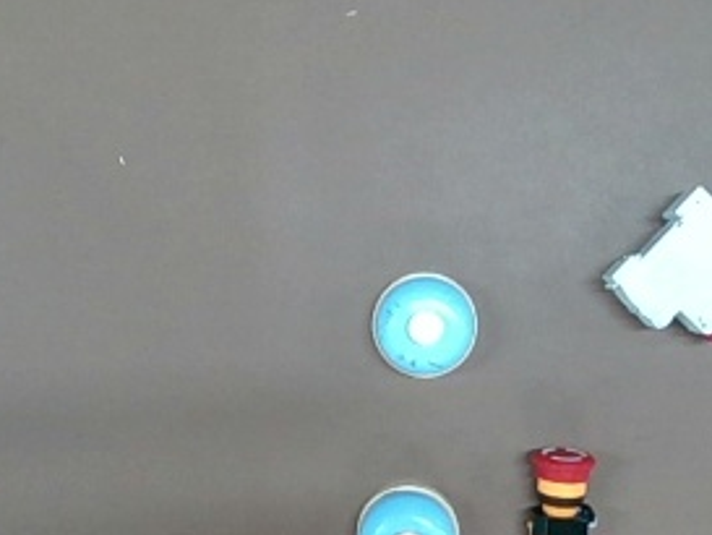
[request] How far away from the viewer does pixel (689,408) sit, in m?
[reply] Around 0.610 meters
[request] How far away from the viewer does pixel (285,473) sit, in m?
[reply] Around 0.627 meters
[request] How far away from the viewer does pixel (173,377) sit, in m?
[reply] Around 0.633 meters
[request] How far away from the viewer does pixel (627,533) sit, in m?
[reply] Around 0.612 meters
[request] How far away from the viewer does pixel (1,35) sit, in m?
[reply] Around 0.642 meters
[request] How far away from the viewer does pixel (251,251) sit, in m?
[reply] Around 0.630 meters
